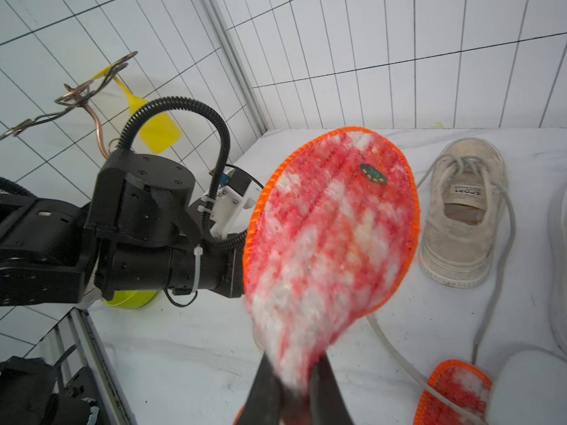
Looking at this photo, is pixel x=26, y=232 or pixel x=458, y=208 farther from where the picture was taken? pixel x=458, y=208
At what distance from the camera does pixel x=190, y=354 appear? 15.4 in
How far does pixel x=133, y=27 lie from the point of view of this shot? 22.6 in
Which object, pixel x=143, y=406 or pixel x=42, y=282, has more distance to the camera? pixel x=143, y=406
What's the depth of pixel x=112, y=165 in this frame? 6.6 in
